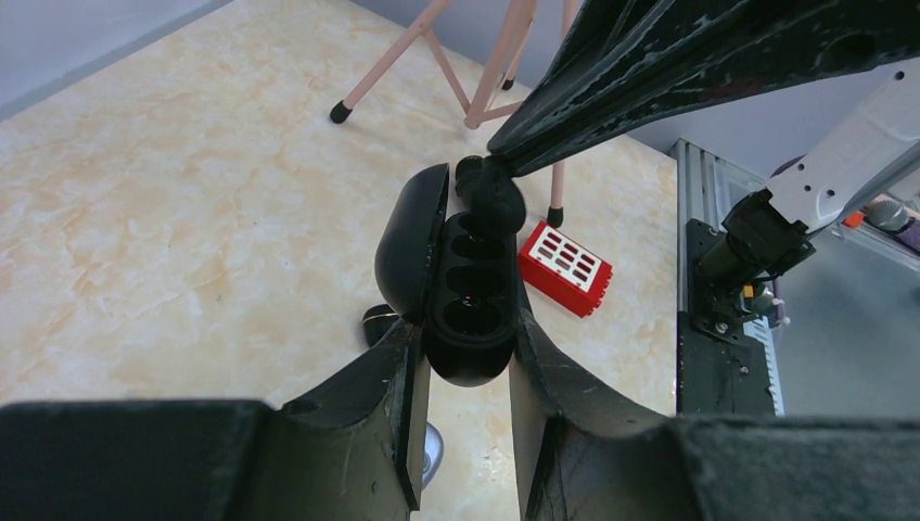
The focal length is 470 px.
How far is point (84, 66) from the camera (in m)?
0.511
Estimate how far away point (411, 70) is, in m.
0.691
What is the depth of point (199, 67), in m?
0.553
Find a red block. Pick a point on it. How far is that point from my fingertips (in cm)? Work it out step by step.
Where the fingertips would meet: pixel (467, 321), depth ≈ 14.9 cm
Red block: pixel (563, 270), depth ≈ 49.4 cm
Forward = object depth − fingertip depth = 49.4 − 14.9 = 34.5 cm
Right of the fingertips ≈ 10.1 cm
Down from the fingertips ≈ -0.9 cm
Total distance = √(forward² + right² + down²) = √(34.5² + 10.1² + (-0.9)²) = 36.0 cm
